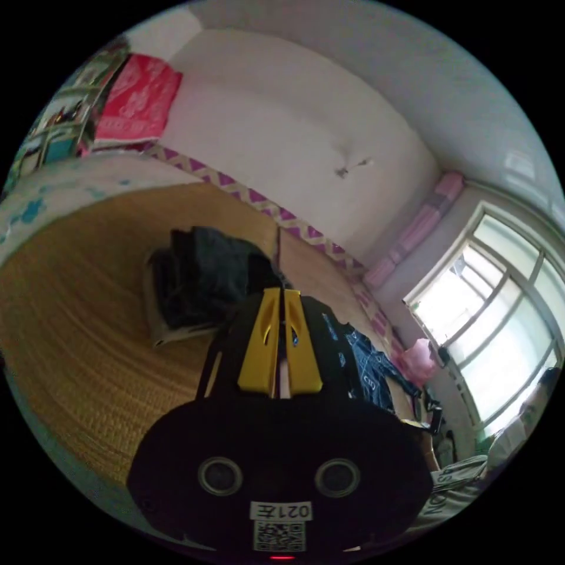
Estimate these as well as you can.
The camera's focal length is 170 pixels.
How far off is the blue patterned long sleeve located at [371, 368] from the spot at pixel [327, 159]?

2073 mm

Report the depth value at the blue patterned long sleeve located at [371, 368].

872 mm

the camera and the spot at pixel [165, 352] more than 220 mm apart?

Yes

Could you estimate how far the spot at pixel [165, 329] is from the camera?

397 mm

For this photo, is the spot at pixel [205, 310] or the spot at pixel [376, 322] closer to the camera?

The spot at pixel [205, 310]

